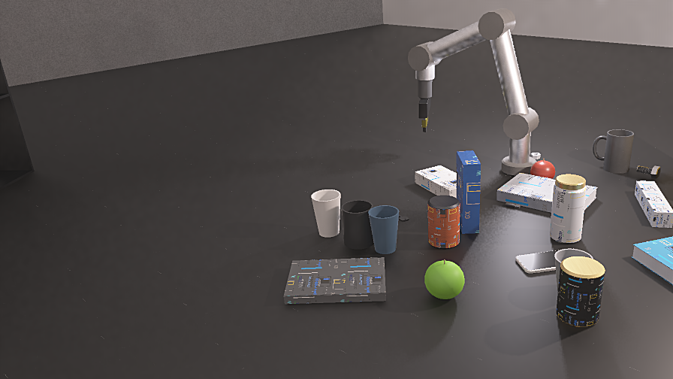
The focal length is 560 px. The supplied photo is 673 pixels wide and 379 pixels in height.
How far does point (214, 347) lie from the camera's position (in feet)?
3.453

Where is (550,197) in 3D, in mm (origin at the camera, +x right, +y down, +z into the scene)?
(561, 21, 1470)

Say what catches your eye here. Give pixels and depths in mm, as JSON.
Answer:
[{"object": "jar", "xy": [568, 208], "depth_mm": 1265}, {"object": "box", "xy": [437, 180], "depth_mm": 1614}, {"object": "cup", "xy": [327, 211], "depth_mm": 1388}]

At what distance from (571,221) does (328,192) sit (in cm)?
58.1

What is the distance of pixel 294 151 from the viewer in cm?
207.0

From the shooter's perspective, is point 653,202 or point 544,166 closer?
point 653,202

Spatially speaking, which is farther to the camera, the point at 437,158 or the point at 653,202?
the point at 437,158

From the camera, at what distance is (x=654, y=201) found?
1382 mm

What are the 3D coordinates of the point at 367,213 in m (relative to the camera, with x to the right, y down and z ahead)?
(0.074, 0.056, 1.327)

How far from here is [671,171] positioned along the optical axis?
1.645 meters

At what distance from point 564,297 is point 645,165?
2.950 feet

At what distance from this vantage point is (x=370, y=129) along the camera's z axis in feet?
7.381

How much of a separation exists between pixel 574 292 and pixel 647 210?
0.539 meters

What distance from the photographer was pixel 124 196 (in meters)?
1.786

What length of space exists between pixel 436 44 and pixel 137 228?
1032mm

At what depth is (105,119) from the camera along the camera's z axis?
108.00 inches

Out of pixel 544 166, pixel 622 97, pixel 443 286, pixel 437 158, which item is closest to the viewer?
pixel 443 286

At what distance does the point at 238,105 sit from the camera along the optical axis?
2792 millimetres
